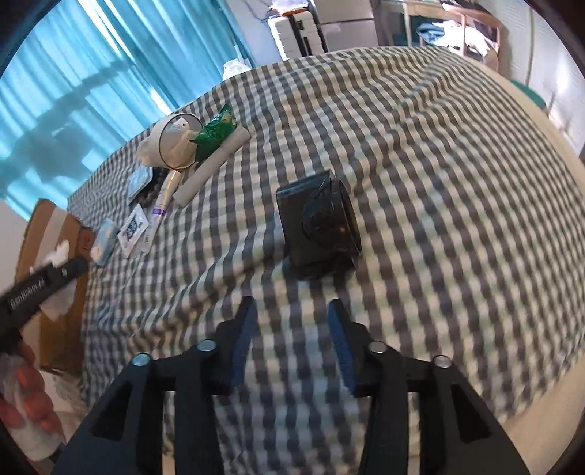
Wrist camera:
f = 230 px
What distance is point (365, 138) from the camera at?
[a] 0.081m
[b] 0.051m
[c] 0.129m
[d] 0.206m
d
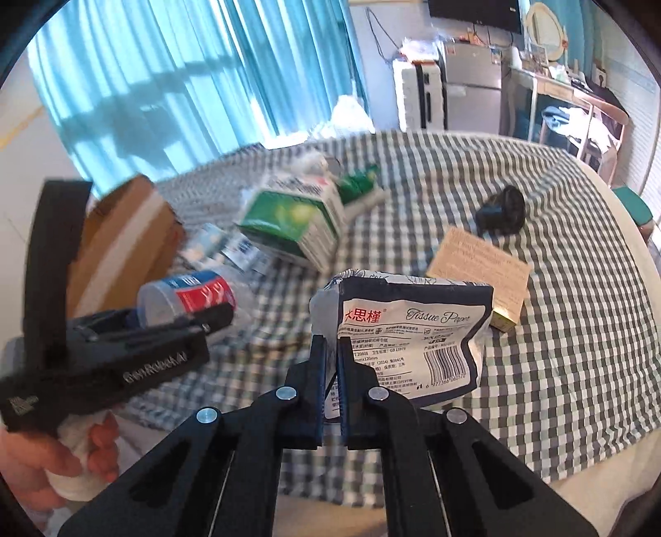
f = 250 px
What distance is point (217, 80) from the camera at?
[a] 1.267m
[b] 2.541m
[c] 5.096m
a
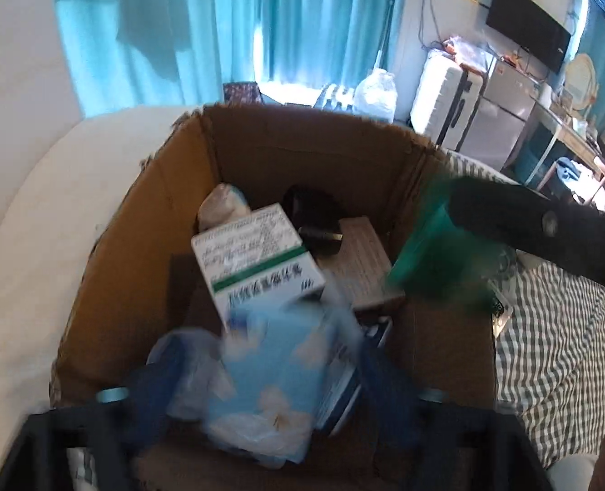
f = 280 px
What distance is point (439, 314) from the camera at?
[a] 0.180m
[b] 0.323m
a
